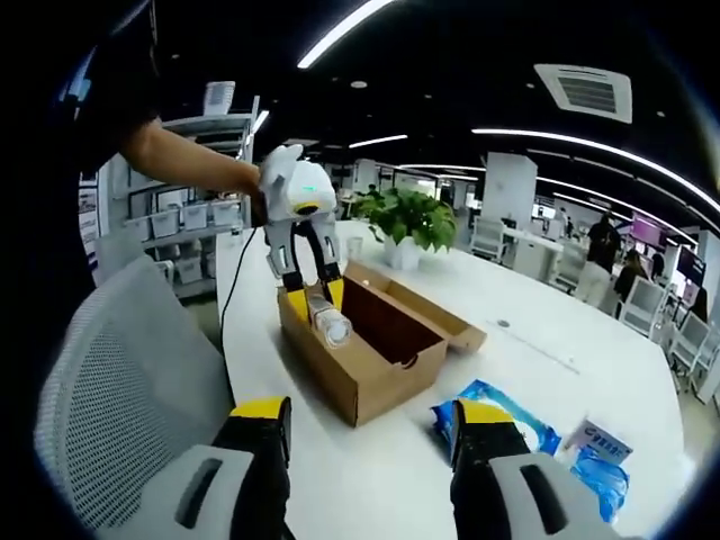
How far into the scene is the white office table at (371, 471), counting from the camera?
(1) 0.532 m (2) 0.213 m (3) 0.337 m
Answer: 2
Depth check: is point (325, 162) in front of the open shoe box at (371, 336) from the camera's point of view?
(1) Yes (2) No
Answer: 2
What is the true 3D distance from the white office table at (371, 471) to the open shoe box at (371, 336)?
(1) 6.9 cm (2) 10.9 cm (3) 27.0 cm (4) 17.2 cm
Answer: 3
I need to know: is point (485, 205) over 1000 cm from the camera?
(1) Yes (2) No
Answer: 2
